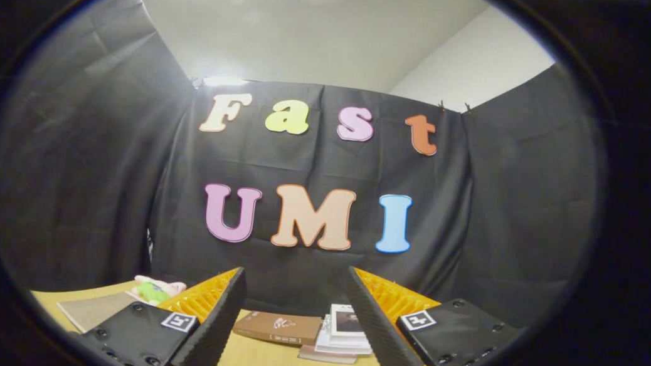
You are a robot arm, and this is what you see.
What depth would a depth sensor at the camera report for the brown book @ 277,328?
0.465 m.
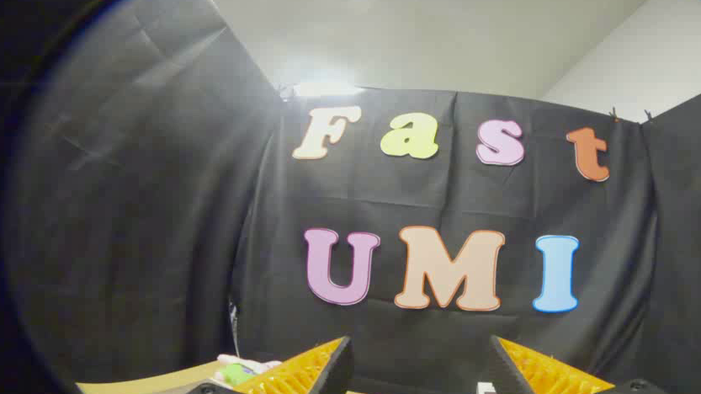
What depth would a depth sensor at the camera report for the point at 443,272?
0.848 m.
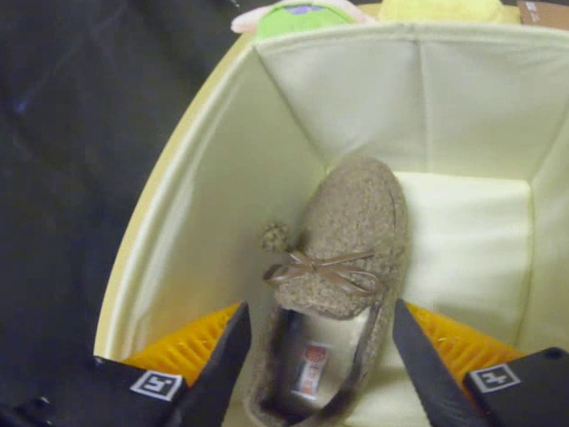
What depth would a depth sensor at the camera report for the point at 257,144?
0.177 m.
